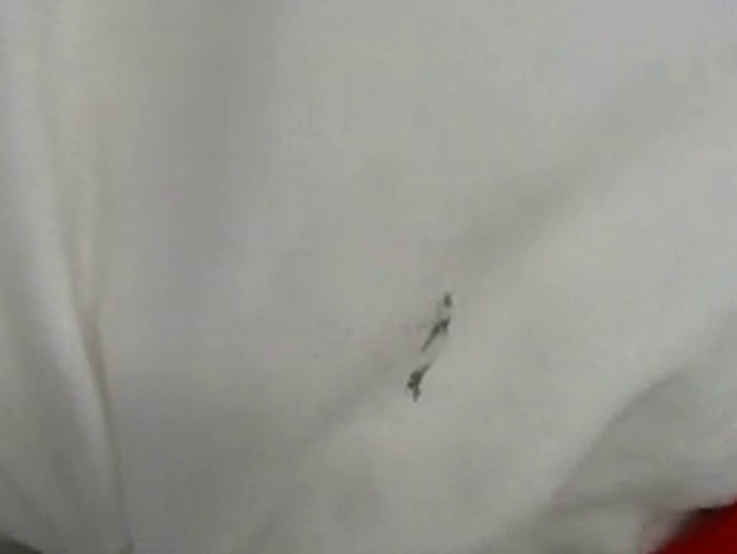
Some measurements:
Q1. Find the depth of pixel (202, 99). (Unit: cm)
A1. 11.5

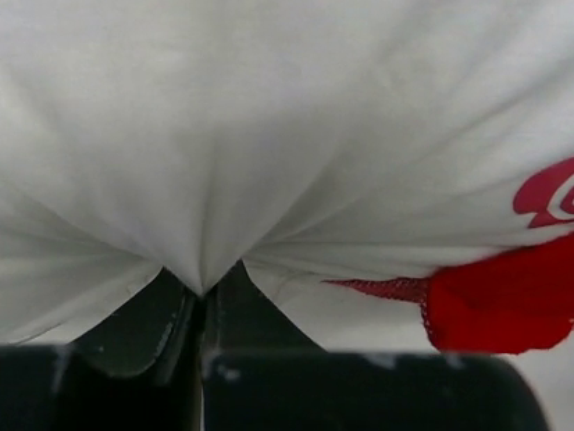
Q2. Find the depth of pixel (97, 96). (Unit: cm)
A2. 12.0

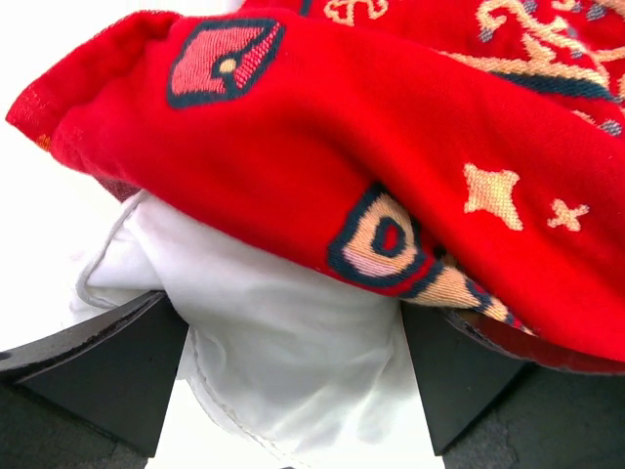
Q3. Find the depth of pixel (278, 200). (Unit: cm)
A3. 9.9

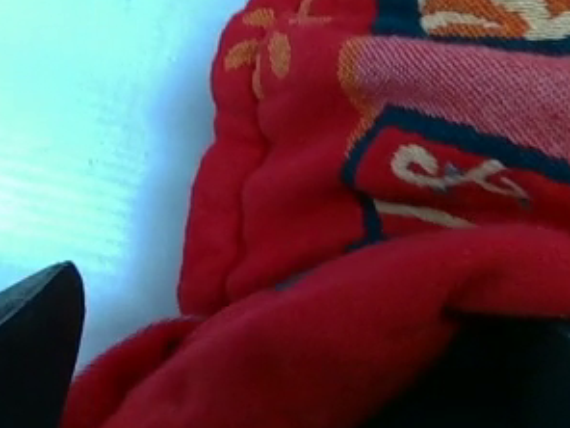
Q4. Find the depth of pixel (463, 197). (Unit: cm)
A4. 15.1

